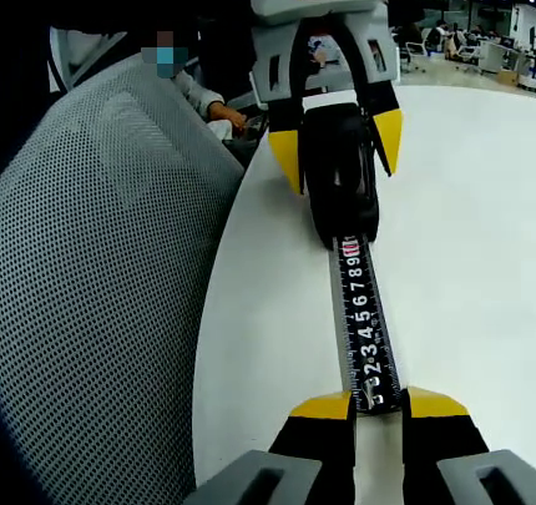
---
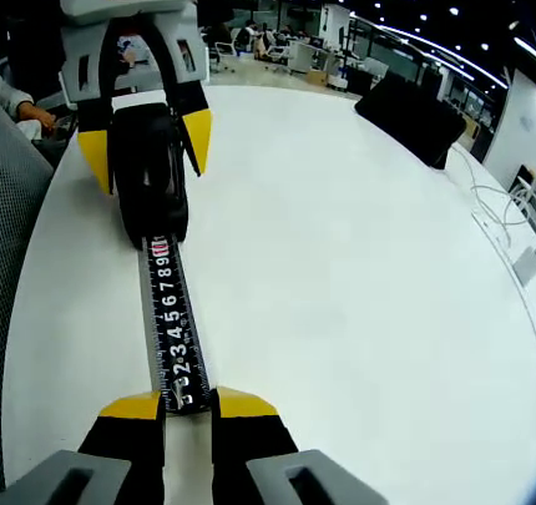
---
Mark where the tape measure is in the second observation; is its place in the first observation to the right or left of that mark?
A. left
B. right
B
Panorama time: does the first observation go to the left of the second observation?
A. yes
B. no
A
